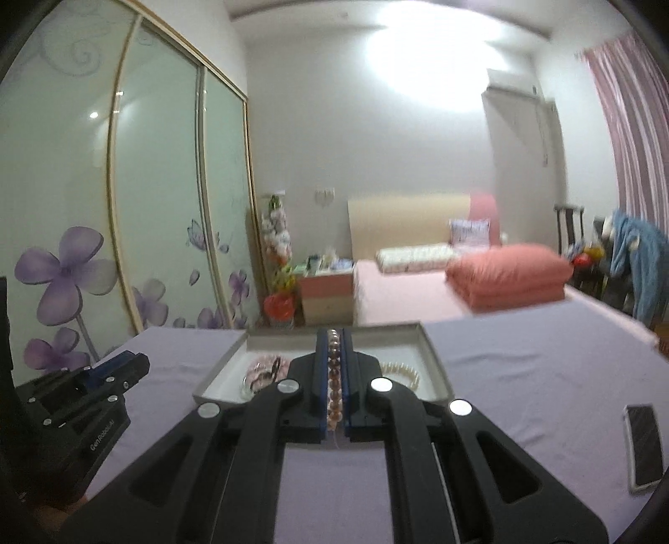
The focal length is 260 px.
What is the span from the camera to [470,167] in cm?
204.6

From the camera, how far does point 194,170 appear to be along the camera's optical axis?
4.383ft

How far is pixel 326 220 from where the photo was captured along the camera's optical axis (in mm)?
2275

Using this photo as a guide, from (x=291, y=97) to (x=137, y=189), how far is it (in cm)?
180.3

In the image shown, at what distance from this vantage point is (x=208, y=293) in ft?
4.893

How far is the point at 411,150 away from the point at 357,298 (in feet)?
4.811

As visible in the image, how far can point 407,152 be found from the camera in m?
2.077

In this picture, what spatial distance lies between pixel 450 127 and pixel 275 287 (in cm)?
224.2

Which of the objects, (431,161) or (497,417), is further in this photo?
(431,161)

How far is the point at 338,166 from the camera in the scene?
215.9cm

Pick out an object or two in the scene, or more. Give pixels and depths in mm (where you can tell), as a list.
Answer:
- pinkish bead bracelet (333, 368)
- phone (644, 443)
- tray (384, 337): 429 mm

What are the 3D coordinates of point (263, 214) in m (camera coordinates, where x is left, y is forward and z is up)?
(0.616, 2.166, 0.510)

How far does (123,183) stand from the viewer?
0.761 metres

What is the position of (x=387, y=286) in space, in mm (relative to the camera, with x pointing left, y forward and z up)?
(-343, 1614, -88)

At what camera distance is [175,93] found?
1.006 metres

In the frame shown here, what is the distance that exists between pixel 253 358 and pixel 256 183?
2144 millimetres

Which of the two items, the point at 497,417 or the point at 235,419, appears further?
the point at 497,417
